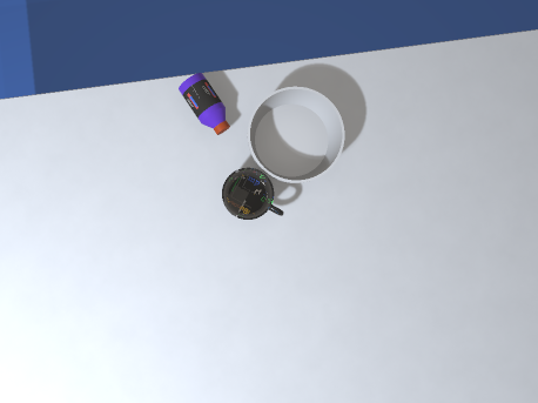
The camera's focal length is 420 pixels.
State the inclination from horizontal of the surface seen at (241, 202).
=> 1°
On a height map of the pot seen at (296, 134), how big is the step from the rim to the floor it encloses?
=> 7 centimeters
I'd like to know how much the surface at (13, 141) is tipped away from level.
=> 0°
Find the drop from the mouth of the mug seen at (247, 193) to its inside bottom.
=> 7 centimeters
